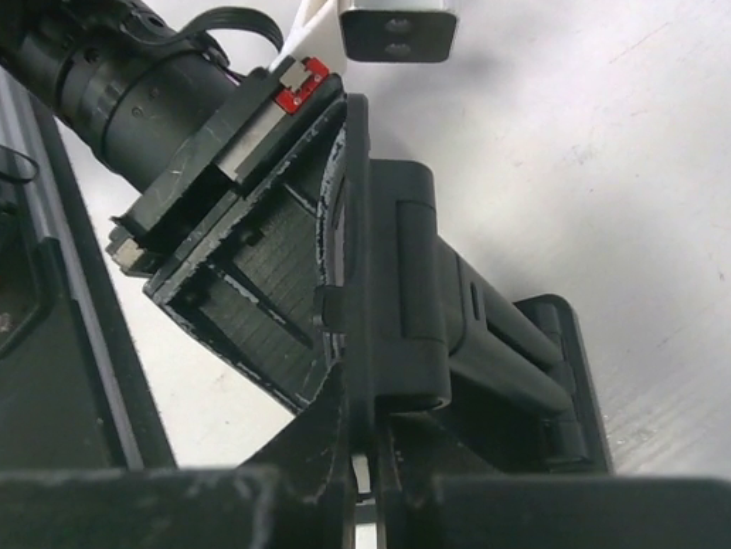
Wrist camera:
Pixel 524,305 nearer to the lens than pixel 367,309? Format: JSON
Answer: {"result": false}
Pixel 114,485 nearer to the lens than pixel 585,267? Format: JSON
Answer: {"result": true}
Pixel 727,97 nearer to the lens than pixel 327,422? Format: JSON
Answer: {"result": false}
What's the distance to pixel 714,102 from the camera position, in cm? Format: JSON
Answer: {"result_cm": 19.6}
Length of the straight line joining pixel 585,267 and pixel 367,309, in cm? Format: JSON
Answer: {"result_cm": 13.0}
